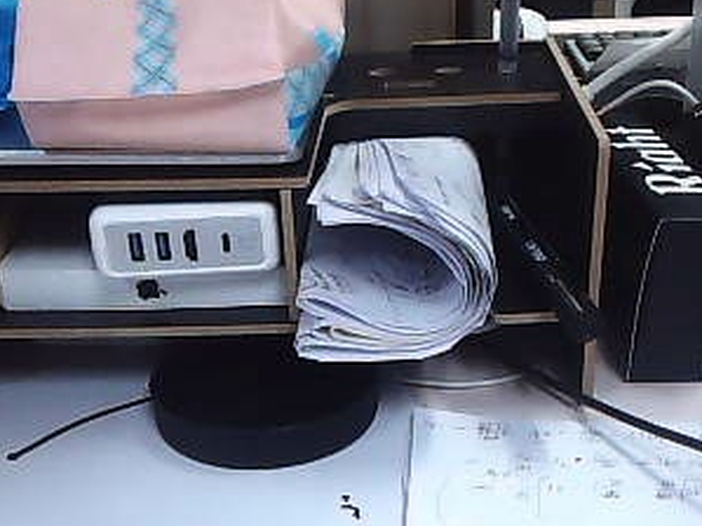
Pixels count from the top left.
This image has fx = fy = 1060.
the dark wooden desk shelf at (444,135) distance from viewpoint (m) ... 0.519
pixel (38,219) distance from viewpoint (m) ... 0.494
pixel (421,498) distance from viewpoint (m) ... 0.409
